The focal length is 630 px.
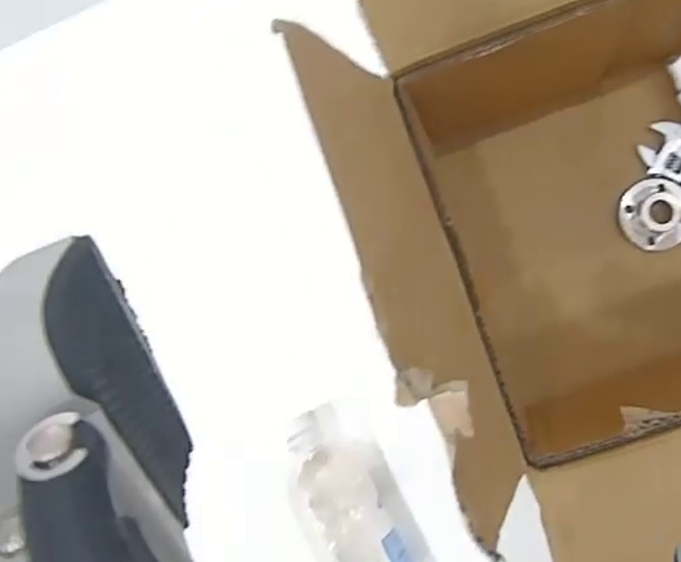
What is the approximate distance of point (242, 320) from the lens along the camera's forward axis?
545 millimetres

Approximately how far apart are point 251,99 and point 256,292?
0.166 m

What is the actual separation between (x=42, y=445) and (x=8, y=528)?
0.65 inches

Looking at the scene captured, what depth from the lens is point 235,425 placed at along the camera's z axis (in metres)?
0.546

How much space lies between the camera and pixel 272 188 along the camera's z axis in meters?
0.540

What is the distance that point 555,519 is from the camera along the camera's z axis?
319 millimetres

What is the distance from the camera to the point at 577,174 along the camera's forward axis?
0.476m

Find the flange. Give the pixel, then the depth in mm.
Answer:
(651,214), 459 mm

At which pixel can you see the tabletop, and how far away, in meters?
(138, 86), 0.572 meters

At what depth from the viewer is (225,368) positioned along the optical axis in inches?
21.60

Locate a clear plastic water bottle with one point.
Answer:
[367, 531]

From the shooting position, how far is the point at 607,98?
47.0cm

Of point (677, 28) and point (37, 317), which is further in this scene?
point (677, 28)

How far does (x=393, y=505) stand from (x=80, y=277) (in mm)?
447

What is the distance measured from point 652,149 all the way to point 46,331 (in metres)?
0.478

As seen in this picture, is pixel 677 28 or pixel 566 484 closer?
pixel 566 484

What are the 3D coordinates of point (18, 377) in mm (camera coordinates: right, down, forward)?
(-47, 14, 98)

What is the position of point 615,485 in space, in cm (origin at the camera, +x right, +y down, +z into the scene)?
(14.5, 10.9, 31.5)

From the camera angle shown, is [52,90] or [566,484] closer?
[566,484]

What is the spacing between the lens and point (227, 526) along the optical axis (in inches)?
21.49
